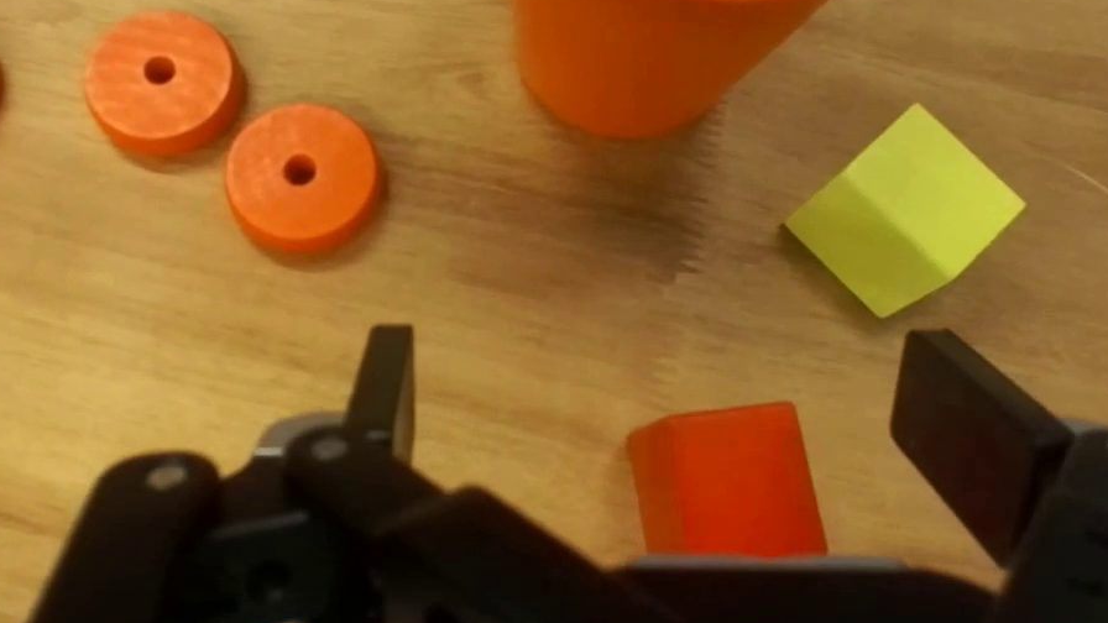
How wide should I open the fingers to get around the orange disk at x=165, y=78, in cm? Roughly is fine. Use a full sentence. The physical width of the orange disk at x=165, y=78 comes out to 4 cm.
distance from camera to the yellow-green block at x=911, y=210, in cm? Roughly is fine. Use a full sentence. In this image, the depth of the yellow-green block at x=911, y=210 is roughly 20 cm.
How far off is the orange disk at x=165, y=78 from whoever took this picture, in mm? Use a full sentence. In this image, the depth of the orange disk at x=165, y=78 is roughly 226 mm.
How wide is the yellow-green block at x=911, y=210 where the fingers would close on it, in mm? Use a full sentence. A gripper closing on the yellow-green block at x=911, y=210 needs an opening of about 41 mm.
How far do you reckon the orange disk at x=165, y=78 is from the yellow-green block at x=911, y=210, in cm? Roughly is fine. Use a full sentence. The direct distance between the orange disk at x=165, y=78 and the yellow-green block at x=911, y=210 works out to 18 cm.
